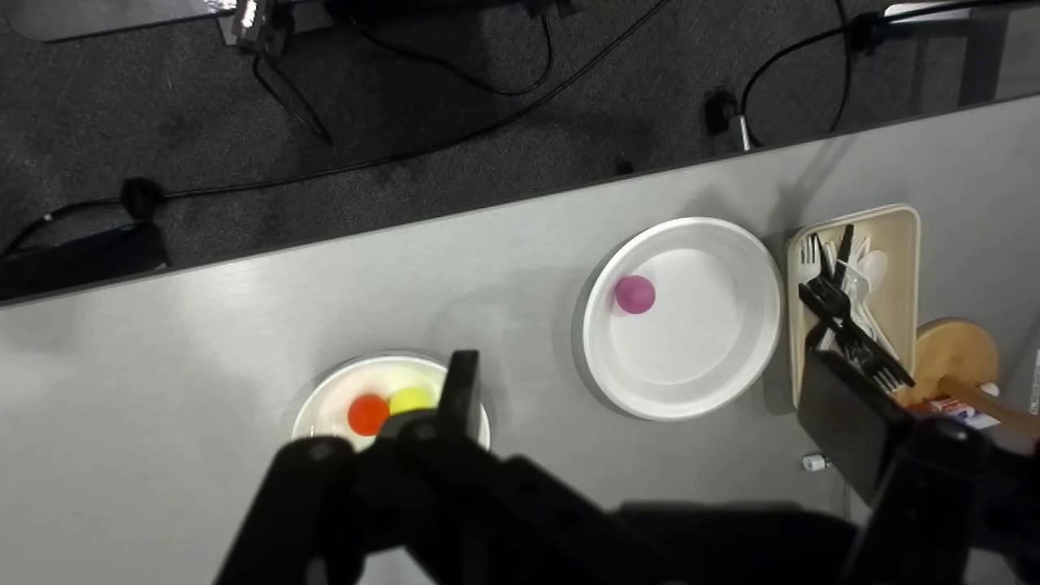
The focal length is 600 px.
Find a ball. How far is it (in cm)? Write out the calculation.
Location: (634, 293)
Endpoints: (614, 294), (655, 294)
Apparent size = 655 - 614 = 41 px
Actual size ≈ 4.0 cm
Distance from the camera = focal length * actual size / apparent size = 600 * 4.0 / 41 = 58.5 cm
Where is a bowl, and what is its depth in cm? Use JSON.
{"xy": [314, 409], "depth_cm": 54.3}
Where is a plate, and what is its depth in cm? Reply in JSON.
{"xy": [691, 350], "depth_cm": 66.2}
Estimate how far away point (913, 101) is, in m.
1.469
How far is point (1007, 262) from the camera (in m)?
0.727
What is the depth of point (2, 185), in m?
1.122
